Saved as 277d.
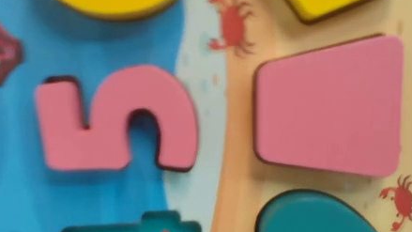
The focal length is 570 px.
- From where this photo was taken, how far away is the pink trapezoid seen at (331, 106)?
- 5.2in
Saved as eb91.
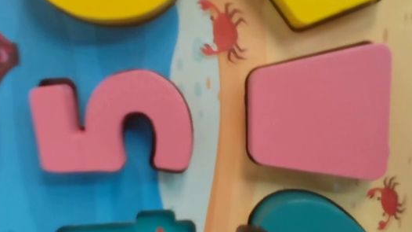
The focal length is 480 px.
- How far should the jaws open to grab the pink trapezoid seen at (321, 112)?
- 1.3in
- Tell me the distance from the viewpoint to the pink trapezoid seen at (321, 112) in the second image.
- 4.5in
